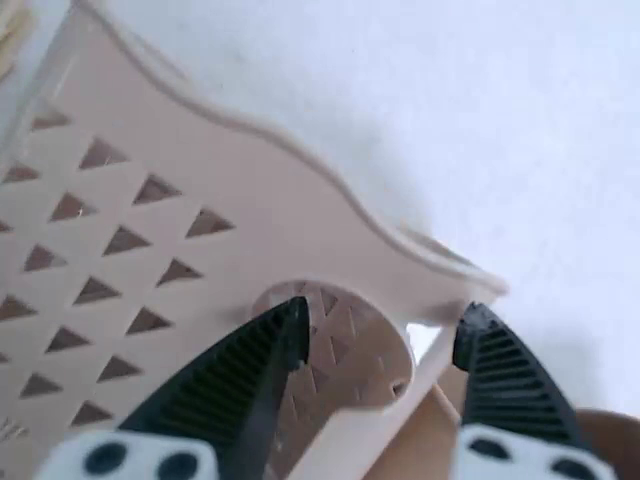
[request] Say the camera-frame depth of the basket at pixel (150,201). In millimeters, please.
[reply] 130 millimeters
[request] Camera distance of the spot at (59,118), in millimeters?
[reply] 121 millimeters
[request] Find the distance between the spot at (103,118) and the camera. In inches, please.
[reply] 4.8 inches
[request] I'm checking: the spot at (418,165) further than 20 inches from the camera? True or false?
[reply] false
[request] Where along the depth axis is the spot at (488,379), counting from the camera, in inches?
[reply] 3.7 inches
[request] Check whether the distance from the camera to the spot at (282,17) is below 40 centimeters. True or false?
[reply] true
